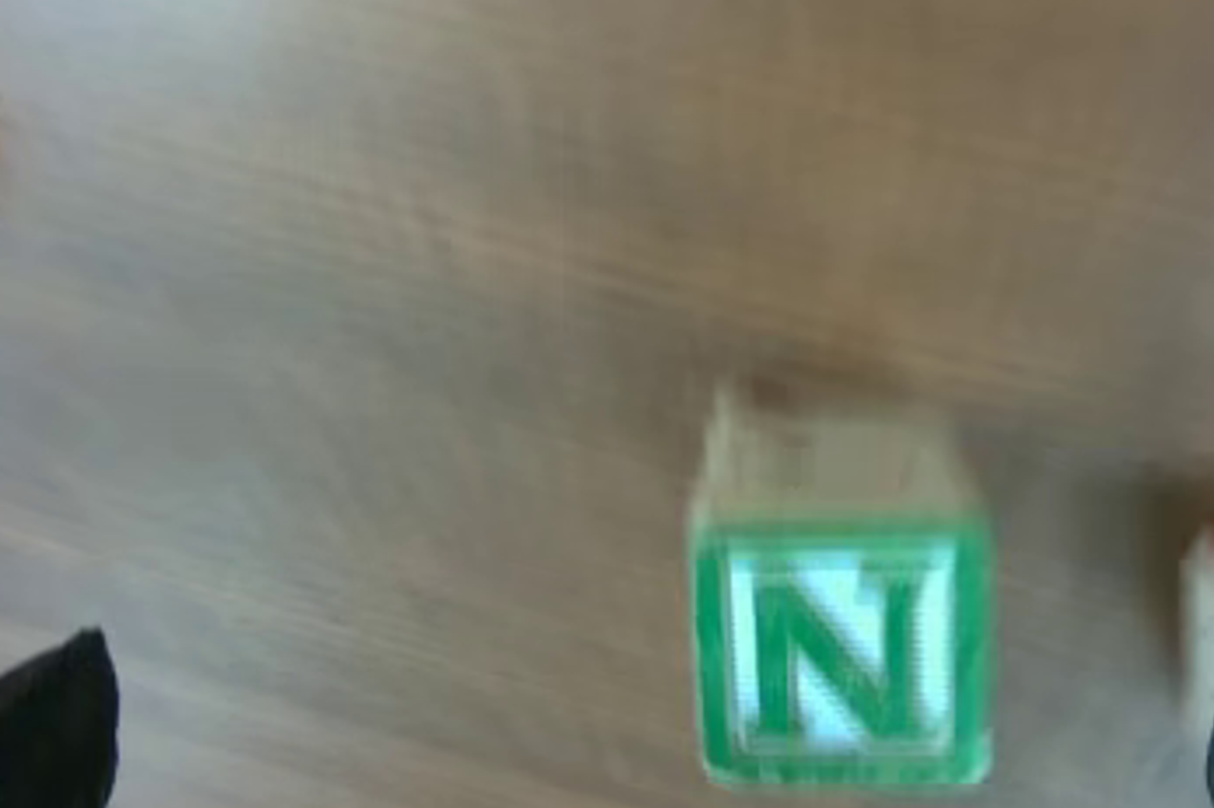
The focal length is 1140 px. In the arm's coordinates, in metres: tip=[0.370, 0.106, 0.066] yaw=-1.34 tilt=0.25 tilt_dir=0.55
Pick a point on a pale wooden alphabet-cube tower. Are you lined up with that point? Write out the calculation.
Pale wooden alphabet-cube tower: at (841, 543)
Going straight down, the gripper lands at: (680, 596)
Error right in the picture ≈ 0.016 m
Error up in the picture ≈ 0.007 m
Picture right, in the arm's axes = (cos(yaw), sin(yaw)) = (cos(-1.34), sin(-1.34)) = (0.229, -0.973)
Picture up, in the arm's axes = (-sin(yaw), cos(yaw)) = (0.973, 0.229)
Move = error right * picture right + error up * picture up = 0.016 * (0.229, -0.973) + 0.007 * (0.973, 0.229) = (0.010, -0.014) m
Target = tip + move = (0.370, 0.106) + (0.010, -0.014) = (0.380, 0.092) m
Length of the move = sqrt(0.010^2 + (-0.014)^2) = 0.017 m
Lined up (within 0.02 m)? 0.017 < 0.02, so yes
